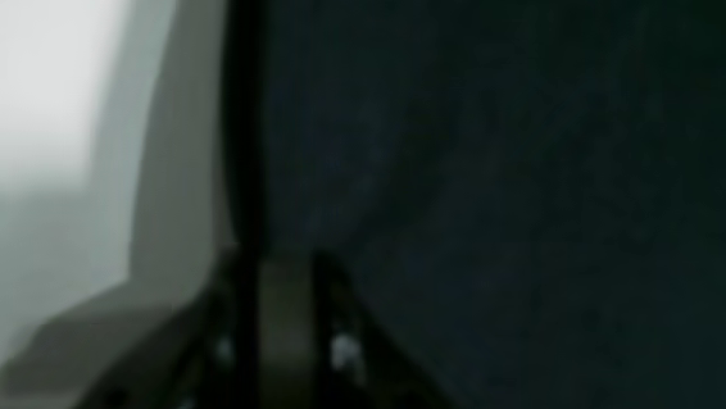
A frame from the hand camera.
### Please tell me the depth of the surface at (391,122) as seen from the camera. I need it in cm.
14.5 centimetres

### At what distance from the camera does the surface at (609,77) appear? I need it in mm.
164 millimetres

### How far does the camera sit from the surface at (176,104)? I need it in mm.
144 millimetres

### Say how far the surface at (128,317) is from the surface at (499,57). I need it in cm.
9.4 centimetres

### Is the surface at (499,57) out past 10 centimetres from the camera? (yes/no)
yes

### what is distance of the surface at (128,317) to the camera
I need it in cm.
13.5 centimetres

